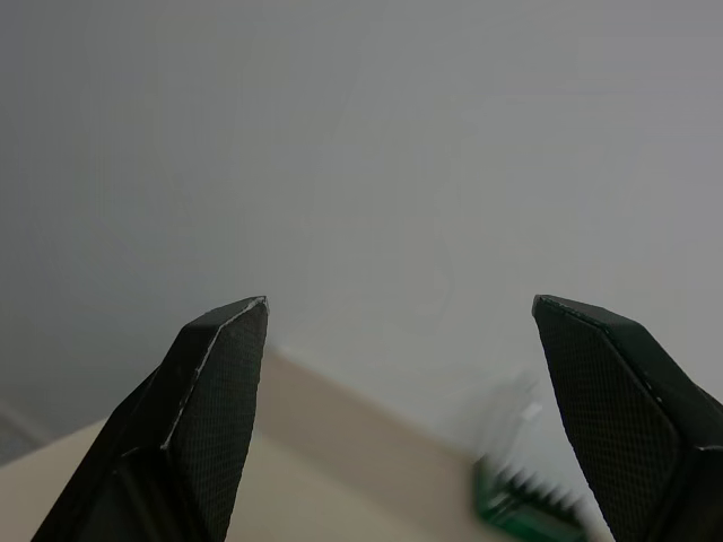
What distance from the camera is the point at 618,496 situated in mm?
69

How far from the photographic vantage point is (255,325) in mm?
96

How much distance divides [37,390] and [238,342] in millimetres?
997

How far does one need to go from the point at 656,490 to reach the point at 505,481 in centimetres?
60.9

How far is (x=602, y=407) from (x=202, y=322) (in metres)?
0.070

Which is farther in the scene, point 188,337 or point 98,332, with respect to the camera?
point 98,332

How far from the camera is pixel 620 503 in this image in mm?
69

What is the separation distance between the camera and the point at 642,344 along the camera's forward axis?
0.231 ft

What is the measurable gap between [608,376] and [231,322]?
2.54 inches

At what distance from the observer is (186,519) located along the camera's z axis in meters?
0.061

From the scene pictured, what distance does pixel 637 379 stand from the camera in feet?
0.214

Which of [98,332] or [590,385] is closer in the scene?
[590,385]

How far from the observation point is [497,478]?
593 mm

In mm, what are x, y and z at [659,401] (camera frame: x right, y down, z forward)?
(41, 18, 61)

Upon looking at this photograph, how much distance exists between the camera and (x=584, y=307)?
88 millimetres

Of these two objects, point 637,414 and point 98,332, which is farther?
point 98,332

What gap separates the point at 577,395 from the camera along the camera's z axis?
83 mm

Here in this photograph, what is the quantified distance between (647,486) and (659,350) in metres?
0.020

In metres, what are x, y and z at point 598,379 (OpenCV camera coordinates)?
(0.040, 0.018, 0.076)

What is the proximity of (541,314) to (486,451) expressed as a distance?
57.9 centimetres

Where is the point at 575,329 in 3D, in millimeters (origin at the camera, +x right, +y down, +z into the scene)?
(40, 11, 84)
